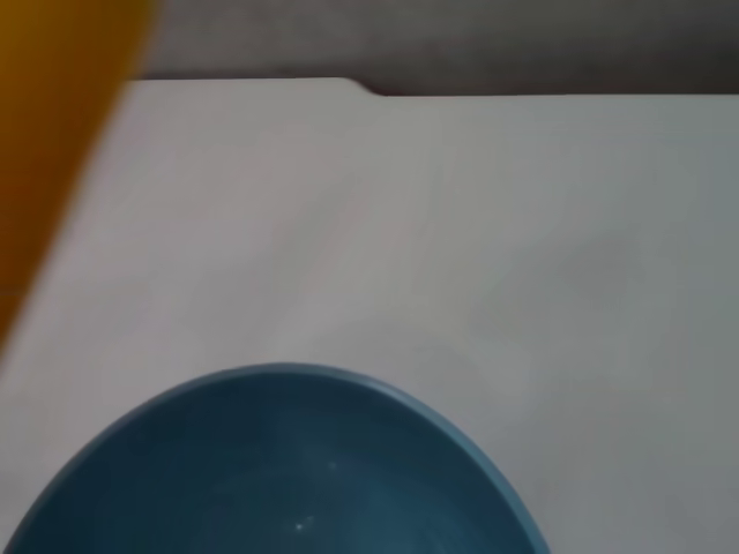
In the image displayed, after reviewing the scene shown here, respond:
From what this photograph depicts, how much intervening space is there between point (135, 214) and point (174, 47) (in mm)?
161

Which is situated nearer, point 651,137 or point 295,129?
point 651,137

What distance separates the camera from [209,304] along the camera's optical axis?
453 millimetres

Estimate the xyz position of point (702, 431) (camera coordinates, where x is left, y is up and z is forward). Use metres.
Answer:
(-0.140, -0.066, 0.304)

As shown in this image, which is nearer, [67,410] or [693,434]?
[693,434]

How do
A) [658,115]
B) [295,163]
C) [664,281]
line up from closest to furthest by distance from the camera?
[664,281]
[658,115]
[295,163]

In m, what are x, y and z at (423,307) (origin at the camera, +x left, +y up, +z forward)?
(-0.026, -0.016, 0.395)

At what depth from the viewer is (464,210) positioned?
0.431 meters

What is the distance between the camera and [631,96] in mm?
449

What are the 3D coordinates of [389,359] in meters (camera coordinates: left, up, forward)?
(-0.007, -0.044, 0.380)

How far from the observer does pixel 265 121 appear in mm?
564

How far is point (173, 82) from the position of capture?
65.4 cm

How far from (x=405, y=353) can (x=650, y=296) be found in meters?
0.128

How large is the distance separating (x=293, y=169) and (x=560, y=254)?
21.6 centimetres

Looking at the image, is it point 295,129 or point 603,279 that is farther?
point 295,129

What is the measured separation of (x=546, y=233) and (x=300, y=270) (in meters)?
0.154

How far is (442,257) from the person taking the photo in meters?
0.413

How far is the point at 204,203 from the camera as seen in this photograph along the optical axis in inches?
20.57

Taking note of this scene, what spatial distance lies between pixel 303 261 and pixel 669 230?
216 mm

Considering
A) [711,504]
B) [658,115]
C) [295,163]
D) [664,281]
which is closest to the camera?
[711,504]

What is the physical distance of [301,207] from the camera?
0.483 meters

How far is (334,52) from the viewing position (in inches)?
21.85

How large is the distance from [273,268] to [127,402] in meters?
0.120
